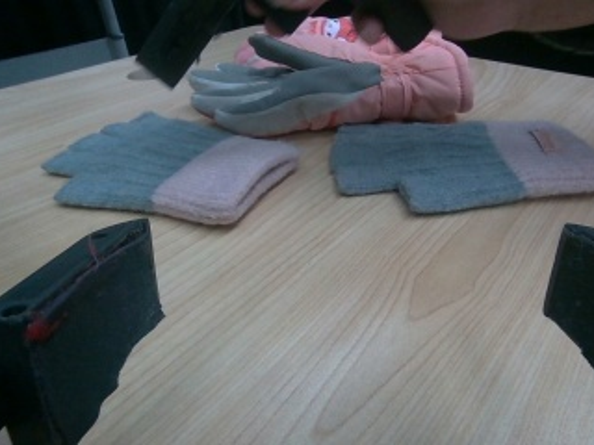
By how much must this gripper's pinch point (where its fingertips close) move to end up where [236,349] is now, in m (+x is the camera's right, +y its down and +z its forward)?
(-0.037, 0.041, 0.041)

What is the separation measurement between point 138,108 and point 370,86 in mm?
208

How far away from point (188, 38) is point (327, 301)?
146mm

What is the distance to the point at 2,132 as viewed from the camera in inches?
13.15

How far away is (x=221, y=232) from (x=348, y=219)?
0.220 ft

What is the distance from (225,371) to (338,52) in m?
0.263

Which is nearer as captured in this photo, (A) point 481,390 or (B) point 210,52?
(A) point 481,390

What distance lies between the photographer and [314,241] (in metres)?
0.202

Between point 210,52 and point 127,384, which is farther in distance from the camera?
point 210,52

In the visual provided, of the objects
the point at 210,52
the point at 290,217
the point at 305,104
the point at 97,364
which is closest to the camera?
the point at 97,364

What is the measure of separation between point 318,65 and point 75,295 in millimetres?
278

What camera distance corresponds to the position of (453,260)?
0.611ft

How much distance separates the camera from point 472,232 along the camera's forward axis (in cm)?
20.2

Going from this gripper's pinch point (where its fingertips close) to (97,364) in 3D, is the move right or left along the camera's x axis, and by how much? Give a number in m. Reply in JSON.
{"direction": "left", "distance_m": 0.051}

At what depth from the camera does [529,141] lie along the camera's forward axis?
0.816 feet

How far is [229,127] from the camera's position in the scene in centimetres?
28.5

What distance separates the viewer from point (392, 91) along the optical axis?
0.932ft

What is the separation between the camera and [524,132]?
10.31 inches

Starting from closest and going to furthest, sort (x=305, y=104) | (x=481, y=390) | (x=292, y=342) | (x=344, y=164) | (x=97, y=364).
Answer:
(x=97, y=364) → (x=481, y=390) → (x=292, y=342) → (x=344, y=164) → (x=305, y=104)

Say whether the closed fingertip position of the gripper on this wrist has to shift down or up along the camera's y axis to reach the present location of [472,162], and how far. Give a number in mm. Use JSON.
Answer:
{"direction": "up", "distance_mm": 44}

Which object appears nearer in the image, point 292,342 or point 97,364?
point 97,364

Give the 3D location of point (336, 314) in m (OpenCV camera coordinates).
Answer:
(0.016, 0.038, 0.164)

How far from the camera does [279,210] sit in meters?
0.225

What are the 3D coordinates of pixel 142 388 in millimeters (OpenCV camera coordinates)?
(-54, 58, 142)

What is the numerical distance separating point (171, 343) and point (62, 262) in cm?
9.2

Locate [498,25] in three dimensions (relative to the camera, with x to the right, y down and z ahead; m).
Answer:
(0.115, -0.113, 0.224)

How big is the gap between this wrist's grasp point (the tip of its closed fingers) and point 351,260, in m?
0.078
